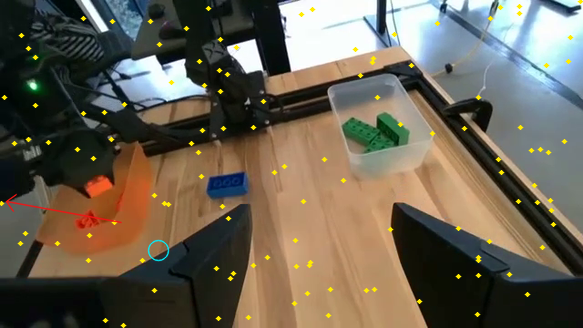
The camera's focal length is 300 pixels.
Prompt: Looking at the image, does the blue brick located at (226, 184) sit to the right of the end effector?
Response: No.

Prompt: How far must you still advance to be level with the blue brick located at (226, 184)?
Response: ~35.4 centimeters.

